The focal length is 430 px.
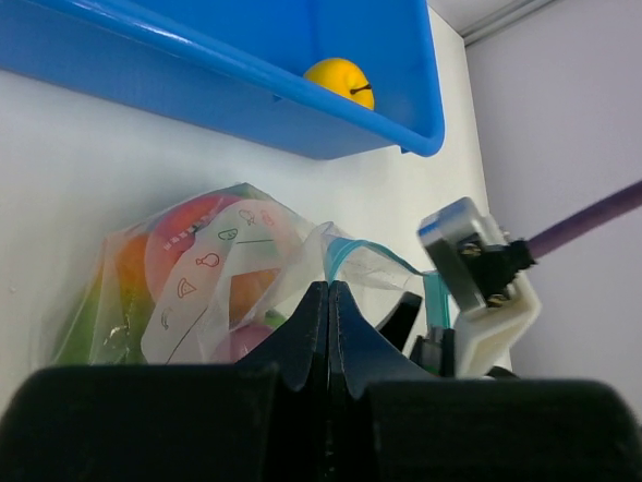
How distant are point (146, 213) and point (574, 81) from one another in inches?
29.44

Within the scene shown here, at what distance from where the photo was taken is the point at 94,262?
0.277m

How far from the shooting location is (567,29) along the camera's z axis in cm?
74.2

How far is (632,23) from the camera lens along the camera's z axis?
26.46 inches

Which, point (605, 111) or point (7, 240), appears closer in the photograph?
point (7, 240)

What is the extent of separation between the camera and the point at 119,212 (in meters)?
0.295

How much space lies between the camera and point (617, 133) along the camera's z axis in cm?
67.0

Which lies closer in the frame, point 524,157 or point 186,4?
point 186,4

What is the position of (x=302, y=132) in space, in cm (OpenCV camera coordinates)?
(-1.6, -9.3, 36.3)

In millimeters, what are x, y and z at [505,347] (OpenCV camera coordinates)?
(68, 39, 156)

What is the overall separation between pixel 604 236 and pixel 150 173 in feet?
2.227

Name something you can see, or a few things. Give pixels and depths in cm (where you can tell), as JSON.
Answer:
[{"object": "tub", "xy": [190, 91], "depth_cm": 28.3}, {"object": "bag", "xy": [216, 277]}, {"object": "table", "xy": [37, 173], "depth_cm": 26.4}]

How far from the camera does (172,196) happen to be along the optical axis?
1.071 ft

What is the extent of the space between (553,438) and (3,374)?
0.286m

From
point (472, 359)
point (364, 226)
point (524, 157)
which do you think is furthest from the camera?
point (524, 157)

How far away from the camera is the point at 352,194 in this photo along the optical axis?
486 mm

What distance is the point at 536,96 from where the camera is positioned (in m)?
0.765

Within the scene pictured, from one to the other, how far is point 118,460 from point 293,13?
1.680 ft
